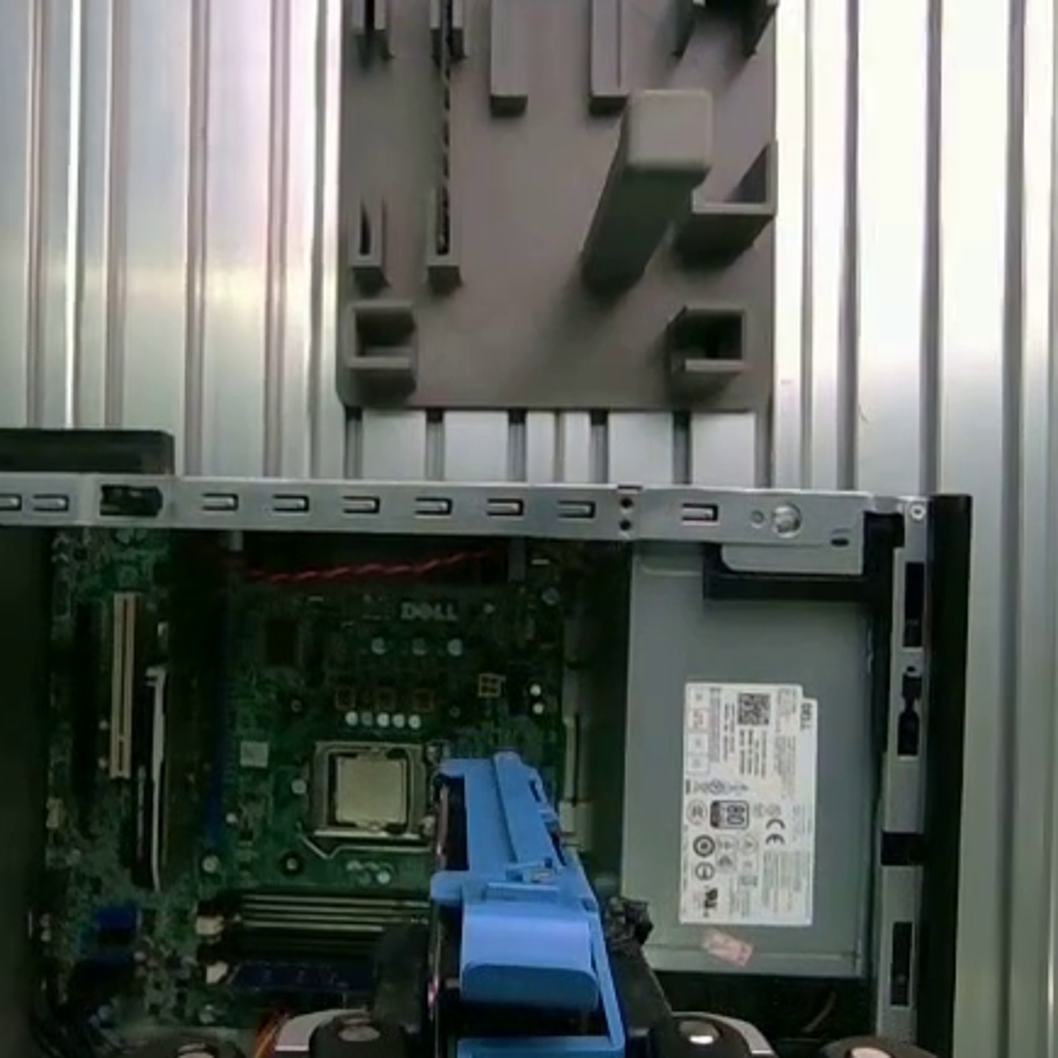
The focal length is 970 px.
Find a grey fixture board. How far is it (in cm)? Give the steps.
Position in the image: (543, 256)
Edge pixels: (341, 200), (772, 200)
Size in the image = 772 − 341 = 431 px
Actual size ≈ 19.8 cm
Distance from the camera = focal length × actual size ÷ size in the image = 970 × 19.8 ÷ 431 = 44.6 cm
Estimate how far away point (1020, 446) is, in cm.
45.7
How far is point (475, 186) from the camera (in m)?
0.454
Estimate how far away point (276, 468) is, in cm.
46.6
